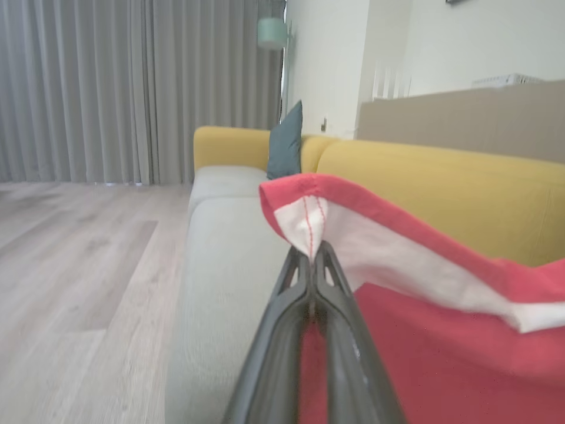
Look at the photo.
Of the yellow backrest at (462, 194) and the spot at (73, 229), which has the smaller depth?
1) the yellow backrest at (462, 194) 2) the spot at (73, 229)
1) the yellow backrest at (462, 194)
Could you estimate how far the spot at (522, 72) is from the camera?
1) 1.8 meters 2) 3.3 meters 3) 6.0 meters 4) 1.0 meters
4) 1.0 meters
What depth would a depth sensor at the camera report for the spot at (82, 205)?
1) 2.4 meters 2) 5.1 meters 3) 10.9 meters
1) 2.4 meters
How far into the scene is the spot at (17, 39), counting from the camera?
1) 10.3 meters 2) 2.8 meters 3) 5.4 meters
2) 2.8 meters
